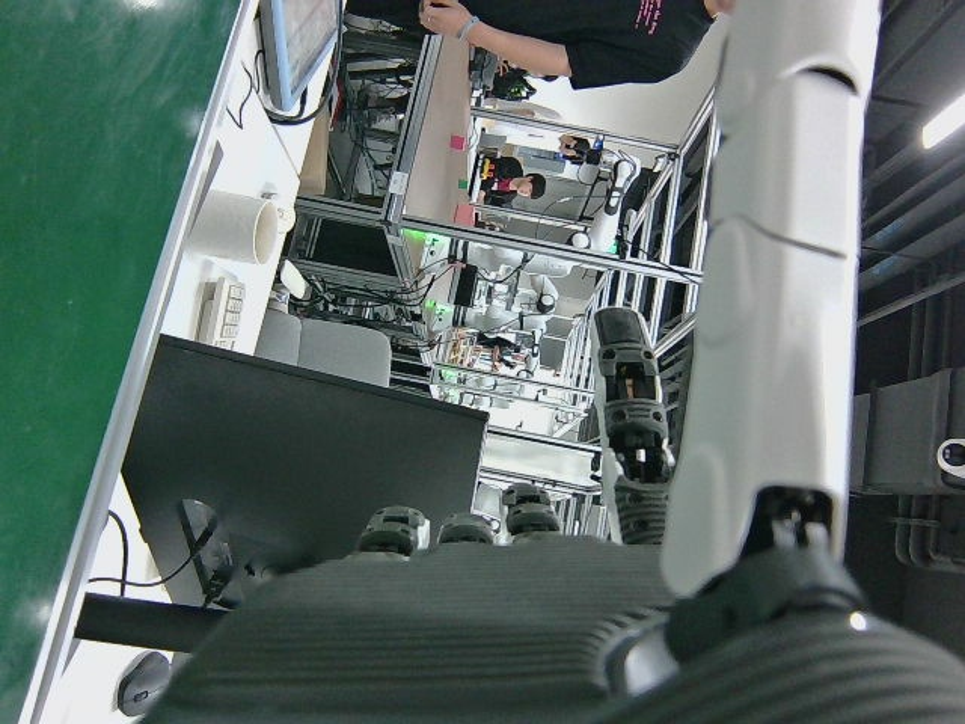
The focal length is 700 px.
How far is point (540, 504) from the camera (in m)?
0.23
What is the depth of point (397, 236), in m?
2.45
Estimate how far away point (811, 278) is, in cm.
9.1
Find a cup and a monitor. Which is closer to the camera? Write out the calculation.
Cup: pixel (235, 227), depth ≈ 85.4 cm
Monitor: pixel (269, 456), depth ≈ 57.3 cm
Comparison: 57.3 < 85.4
Closer: monitor
